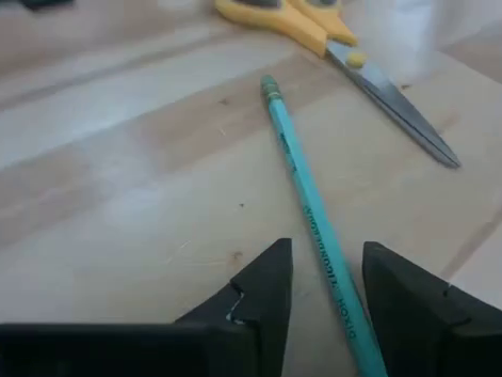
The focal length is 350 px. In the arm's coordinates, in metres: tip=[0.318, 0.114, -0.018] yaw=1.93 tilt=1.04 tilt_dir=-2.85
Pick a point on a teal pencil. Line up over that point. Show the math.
Teal pencil: at (310, 214)
Going straight down, the gripper lands at: (329, 253)
Offset right in the picture ≈ -0.007 m
Offset up in the picture ≈ 0.011 m
Picture right, in the arm's axes = (cos(yaw), sin(yaw)) = (cos(1.93), sin(1.93)) = (-0.352, 0.936)
Picture up, in the arm's axes = (-sin(yaw), cos(yaw)) = (-0.936, -0.352)
Move = offset right × picture right + offset up × picture up = -0.007 × (-0.352, 0.936) + 0.011 × (-0.936, -0.352) = (-0.008, -0.010) m
Target = tip + move = (0.318, 0.114) + (-0.008, -0.010) = (0.310, 0.104) m
Distance to move = √((-0.008)² + (-0.010)²) = 0.013 m
Lined up to begin with (within 0.02 m)? 0.013 < 0.02, so yes
